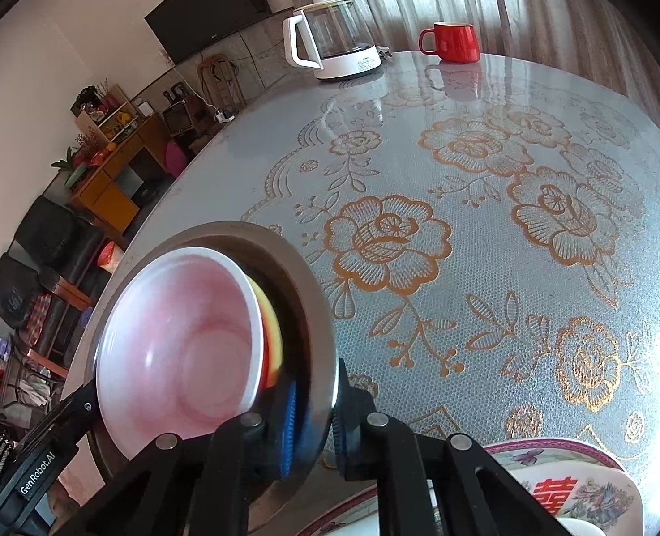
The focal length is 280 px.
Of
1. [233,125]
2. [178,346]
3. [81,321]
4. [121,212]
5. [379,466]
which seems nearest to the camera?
[379,466]

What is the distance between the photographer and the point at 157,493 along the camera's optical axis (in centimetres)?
3.7

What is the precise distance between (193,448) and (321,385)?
49 mm

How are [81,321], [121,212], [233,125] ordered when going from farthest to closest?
1. [121,212]
2. [81,321]
3. [233,125]

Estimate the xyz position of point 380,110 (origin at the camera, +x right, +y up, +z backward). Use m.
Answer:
(0.066, 0.202, -0.307)

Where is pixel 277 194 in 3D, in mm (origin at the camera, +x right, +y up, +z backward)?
(-49, 70, -253)

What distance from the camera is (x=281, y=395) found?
3.34 inches

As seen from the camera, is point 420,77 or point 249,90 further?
point 249,90

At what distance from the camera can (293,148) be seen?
30.2 cm

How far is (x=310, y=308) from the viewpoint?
10.8cm

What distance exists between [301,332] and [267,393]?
0.029m

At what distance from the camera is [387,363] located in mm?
137

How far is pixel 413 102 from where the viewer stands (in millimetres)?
302

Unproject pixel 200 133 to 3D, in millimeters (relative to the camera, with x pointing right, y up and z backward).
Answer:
(-1050, 1156, -1920)

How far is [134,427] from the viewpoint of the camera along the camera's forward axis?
101mm

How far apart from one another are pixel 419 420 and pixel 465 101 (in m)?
0.362

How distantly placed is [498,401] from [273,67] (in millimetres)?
2159

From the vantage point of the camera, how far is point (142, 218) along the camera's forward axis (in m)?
2.156

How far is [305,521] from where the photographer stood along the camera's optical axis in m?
0.095

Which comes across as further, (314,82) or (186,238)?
(314,82)

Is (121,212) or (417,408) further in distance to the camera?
(121,212)

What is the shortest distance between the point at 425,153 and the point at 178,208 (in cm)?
29.5

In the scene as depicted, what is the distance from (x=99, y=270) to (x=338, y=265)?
2.542 metres
